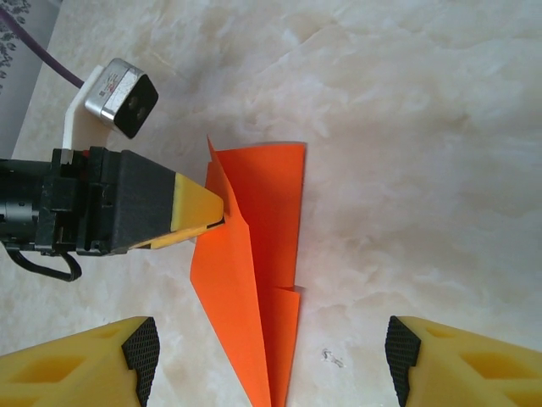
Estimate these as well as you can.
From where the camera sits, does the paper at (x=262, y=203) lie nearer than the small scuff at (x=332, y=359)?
No.

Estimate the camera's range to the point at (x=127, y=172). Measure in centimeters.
I'd estimate 19.2 centimeters.

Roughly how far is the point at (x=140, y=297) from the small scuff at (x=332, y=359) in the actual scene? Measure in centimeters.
Roughly 19.1 centimeters in a straight line.

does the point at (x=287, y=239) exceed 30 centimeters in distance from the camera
No.

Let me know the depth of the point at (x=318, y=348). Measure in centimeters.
It's about 20.0 centimeters away.

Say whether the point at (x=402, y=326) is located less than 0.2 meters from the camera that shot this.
Yes.

